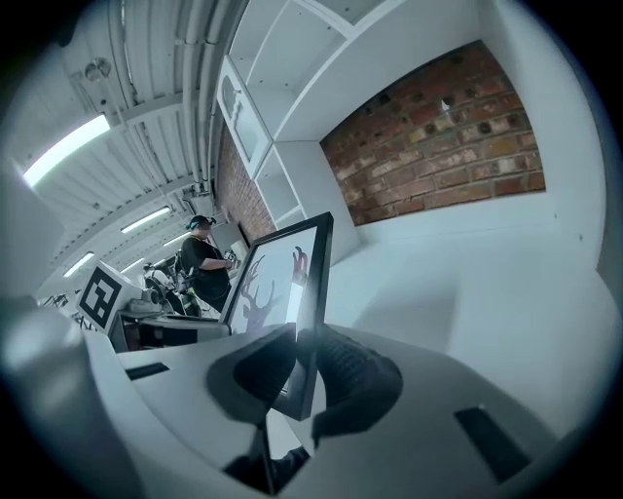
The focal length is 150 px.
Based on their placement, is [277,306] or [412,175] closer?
[277,306]

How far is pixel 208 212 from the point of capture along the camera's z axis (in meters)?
3.486

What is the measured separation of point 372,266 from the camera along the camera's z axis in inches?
16.13

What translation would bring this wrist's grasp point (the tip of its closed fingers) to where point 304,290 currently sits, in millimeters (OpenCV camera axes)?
(3, -18, 21)

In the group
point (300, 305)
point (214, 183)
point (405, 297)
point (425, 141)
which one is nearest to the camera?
point (300, 305)

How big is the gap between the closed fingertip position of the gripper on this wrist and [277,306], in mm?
34

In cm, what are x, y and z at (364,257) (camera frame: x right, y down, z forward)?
(19.5, 2.1, 49.0)

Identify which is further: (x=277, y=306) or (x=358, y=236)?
(x=358, y=236)

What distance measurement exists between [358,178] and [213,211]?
162.10 inches

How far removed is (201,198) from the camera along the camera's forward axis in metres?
2.861

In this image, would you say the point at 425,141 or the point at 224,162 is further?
the point at 224,162

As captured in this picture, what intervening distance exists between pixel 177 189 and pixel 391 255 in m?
3.587

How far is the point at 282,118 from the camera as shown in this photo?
0.464 metres

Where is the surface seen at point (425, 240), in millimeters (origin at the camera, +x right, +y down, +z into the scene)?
(372, -36, 392)

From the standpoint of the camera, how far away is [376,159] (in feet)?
1.652

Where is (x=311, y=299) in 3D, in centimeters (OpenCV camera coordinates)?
(0.2, 4.1, 12.1)

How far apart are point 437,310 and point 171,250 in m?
4.586

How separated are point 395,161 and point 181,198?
4.106 meters

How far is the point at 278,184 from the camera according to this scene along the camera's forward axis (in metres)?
0.734

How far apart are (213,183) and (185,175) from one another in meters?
0.647

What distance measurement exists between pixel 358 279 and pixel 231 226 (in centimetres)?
260.3

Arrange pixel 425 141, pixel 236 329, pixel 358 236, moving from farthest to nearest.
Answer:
pixel 358 236
pixel 425 141
pixel 236 329

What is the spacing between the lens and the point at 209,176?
2.248 metres

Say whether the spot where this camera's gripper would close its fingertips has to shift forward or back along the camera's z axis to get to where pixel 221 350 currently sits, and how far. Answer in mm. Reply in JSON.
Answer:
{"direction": "back", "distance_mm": 47}

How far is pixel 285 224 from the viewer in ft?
2.438

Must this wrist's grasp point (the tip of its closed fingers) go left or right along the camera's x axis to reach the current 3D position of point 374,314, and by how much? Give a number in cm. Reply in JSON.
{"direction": "right", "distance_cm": 12.5}

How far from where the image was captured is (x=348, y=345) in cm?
7.5
